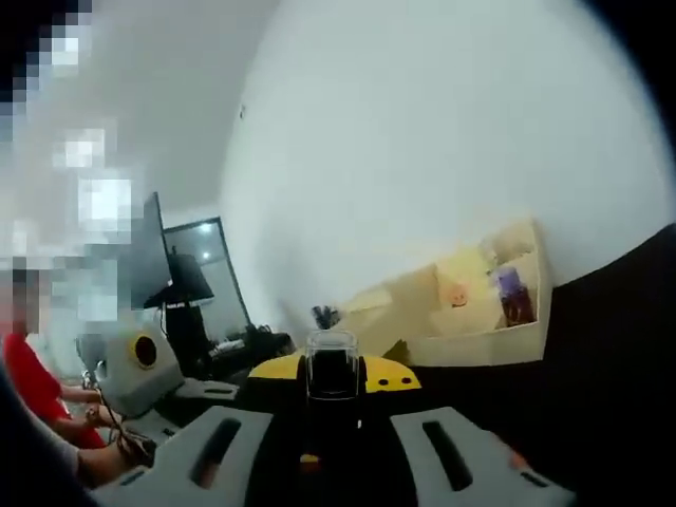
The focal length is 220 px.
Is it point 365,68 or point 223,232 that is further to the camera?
point 223,232

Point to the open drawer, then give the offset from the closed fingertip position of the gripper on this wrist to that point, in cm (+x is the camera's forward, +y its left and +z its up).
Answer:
(465, 344), offset (10.9, -15.8, -6.5)

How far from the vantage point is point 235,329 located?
226.2cm

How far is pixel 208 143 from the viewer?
1.520 m

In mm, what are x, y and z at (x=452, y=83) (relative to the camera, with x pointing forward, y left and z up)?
(319, -246, 355)

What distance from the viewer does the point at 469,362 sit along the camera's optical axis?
0.234m

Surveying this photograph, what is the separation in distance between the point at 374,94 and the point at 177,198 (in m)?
2.317

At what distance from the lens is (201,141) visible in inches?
57.26

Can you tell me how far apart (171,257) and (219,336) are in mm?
1506

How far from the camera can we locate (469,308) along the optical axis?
0.983 ft

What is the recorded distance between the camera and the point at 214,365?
1055 mm

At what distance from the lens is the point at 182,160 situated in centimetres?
152.0

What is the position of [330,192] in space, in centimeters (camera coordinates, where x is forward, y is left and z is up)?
(73.5, 1.9, 20.2)

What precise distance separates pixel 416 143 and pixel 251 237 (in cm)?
136.8

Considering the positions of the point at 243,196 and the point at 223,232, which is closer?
the point at 243,196

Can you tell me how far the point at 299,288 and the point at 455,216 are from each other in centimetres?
84.2

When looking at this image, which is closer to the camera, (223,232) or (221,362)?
(221,362)

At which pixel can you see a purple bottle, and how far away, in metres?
(513, 296), 0.197 metres

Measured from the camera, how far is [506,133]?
0.912ft
